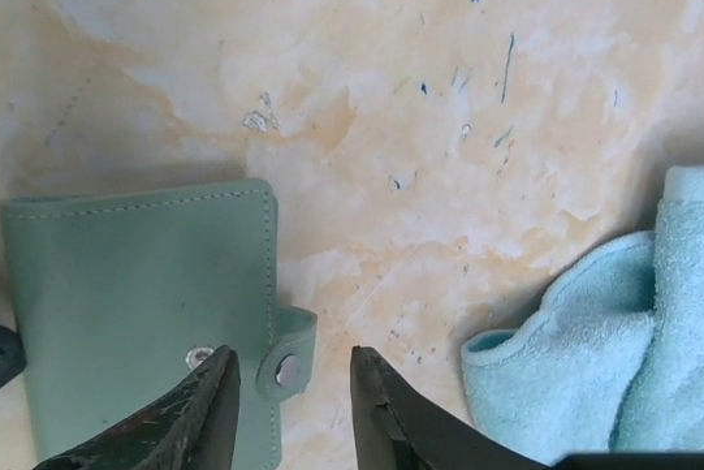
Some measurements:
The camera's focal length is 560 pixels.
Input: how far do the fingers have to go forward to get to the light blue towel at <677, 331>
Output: 68 mm
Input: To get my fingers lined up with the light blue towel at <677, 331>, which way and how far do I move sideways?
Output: Right 175 mm
